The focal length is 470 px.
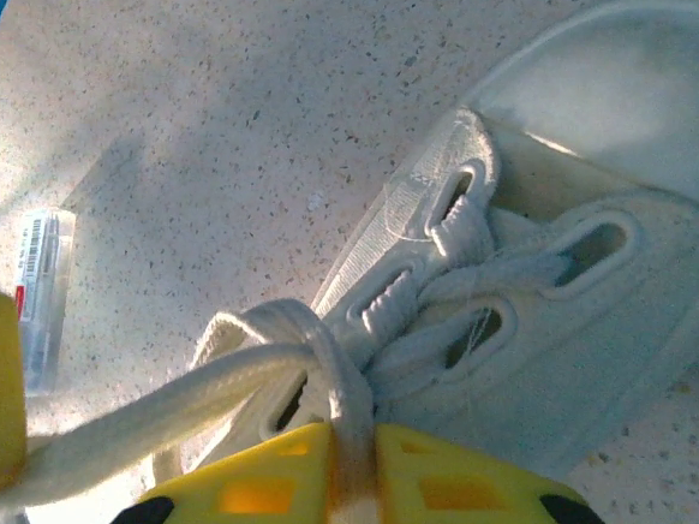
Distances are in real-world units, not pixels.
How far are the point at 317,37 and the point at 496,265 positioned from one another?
0.17m

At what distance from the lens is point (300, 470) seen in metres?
0.07

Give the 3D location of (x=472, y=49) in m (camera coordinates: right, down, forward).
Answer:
(0.047, -0.081, 0.182)

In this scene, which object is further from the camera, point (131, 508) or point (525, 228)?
point (525, 228)

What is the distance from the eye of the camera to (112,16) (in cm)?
34.1

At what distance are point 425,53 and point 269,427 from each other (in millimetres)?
159

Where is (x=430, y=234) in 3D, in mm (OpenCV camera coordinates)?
(21, -7, 120)

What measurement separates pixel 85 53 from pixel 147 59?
0.09m

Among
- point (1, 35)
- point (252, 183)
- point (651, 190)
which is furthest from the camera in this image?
point (1, 35)

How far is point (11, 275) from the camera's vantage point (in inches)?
14.38

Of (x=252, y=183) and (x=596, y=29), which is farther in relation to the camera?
(x=252, y=183)

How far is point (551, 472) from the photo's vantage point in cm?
10.5

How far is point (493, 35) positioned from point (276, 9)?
0.12 m

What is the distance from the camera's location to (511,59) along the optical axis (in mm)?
122

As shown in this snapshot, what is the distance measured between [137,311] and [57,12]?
0.29 m

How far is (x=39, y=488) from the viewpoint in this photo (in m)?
0.07

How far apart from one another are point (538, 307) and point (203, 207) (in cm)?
19.6

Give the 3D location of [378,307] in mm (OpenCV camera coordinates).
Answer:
(7, 10, 106)

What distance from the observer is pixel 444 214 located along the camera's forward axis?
0.411ft

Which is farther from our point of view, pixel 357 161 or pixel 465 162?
pixel 357 161

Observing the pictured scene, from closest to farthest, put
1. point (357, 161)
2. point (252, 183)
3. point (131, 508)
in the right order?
point (131, 508) → point (357, 161) → point (252, 183)

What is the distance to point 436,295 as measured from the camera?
10.5cm

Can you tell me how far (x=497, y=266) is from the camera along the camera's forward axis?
103 millimetres
